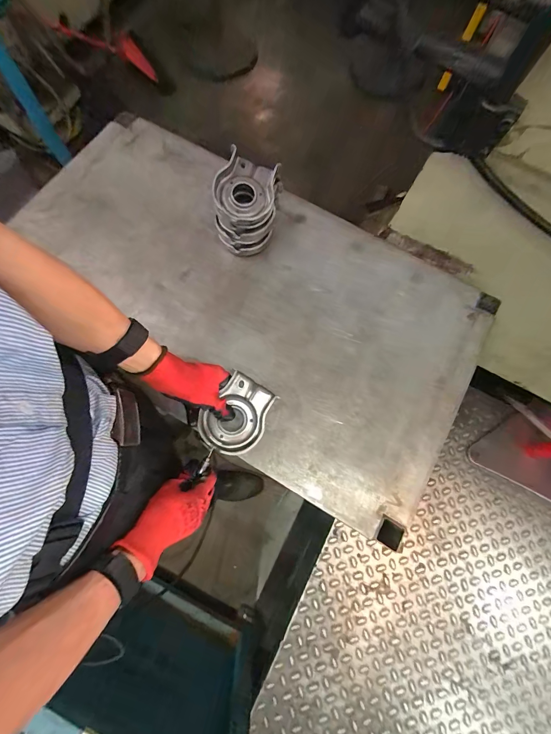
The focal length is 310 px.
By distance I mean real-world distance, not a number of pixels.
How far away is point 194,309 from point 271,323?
14.7 centimetres

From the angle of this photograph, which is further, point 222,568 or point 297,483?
point 222,568

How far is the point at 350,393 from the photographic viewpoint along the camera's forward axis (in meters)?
0.54

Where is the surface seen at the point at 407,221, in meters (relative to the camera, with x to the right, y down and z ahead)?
(0.282, -0.314, 0.665)

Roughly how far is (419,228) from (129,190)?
0.63 metres

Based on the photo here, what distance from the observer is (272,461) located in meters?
0.50

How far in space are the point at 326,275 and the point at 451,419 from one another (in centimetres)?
34.3

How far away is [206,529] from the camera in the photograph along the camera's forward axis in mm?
1158

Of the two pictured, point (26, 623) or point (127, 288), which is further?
point (127, 288)

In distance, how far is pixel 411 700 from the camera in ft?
2.57

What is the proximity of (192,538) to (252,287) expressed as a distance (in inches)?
39.39

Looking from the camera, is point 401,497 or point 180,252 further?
point 180,252

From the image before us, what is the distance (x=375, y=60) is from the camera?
0.45m

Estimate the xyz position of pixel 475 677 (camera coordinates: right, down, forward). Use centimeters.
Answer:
(51.0, 79.4, 79.6)

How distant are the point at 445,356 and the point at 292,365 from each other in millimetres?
277

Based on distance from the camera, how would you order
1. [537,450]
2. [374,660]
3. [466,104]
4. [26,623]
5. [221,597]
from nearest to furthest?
[26,623]
[466,104]
[374,660]
[537,450]
[221,597]

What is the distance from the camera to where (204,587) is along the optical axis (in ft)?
3.56

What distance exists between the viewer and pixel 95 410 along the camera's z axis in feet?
1.10

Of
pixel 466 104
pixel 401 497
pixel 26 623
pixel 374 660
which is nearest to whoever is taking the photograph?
pixel 26 623

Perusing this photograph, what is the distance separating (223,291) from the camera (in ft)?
1.92

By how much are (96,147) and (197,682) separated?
4.217ft

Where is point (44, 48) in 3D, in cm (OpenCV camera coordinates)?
(-106.0, -146.1, 139.2)

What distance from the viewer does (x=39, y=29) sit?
4.479 feet
